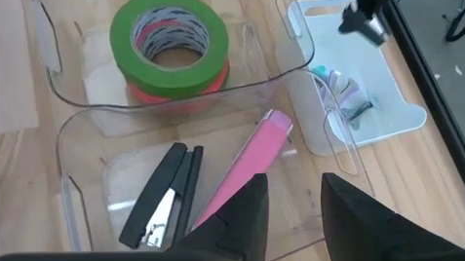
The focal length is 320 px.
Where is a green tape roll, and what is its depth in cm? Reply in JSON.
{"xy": [165, 19], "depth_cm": 36.3}
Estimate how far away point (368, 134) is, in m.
0.436
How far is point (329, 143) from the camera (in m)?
0.361
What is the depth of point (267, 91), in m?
0.428
